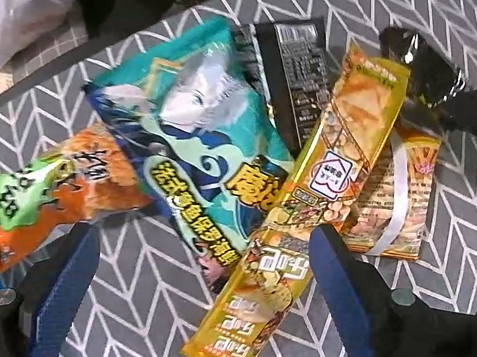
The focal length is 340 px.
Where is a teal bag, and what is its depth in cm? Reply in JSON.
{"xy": [198, 140], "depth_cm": 20.3}
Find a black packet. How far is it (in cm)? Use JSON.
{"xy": [293, 78], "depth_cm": 22.2}
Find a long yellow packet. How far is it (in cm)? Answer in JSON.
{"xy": [310, 207], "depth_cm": 17.4}
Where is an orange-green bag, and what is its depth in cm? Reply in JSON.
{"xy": [52, 196], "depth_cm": 20.0}
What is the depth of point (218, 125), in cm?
20.1
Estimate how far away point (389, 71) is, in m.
0.17
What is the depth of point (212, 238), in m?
0.20
